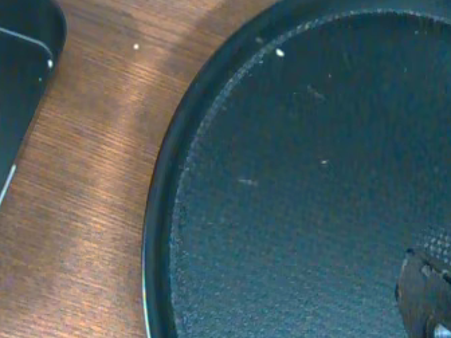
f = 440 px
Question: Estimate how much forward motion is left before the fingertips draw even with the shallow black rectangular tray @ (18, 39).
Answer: ~175 mm

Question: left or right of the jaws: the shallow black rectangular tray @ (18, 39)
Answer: left

